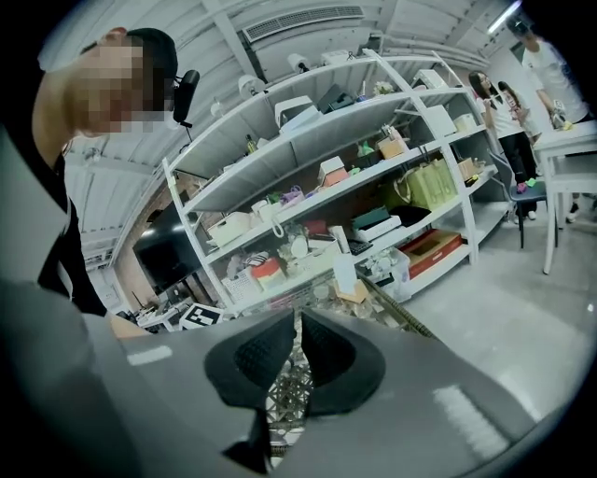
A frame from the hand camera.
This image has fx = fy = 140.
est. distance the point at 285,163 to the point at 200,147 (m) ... 0.700
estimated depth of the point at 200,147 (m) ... 0.843
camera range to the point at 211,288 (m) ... 1.712
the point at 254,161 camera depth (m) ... 0.776
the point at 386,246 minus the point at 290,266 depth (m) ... -0.202
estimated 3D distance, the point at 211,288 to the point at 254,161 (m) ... 1.763
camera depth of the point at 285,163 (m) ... 1.085
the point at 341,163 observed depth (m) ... 0.822
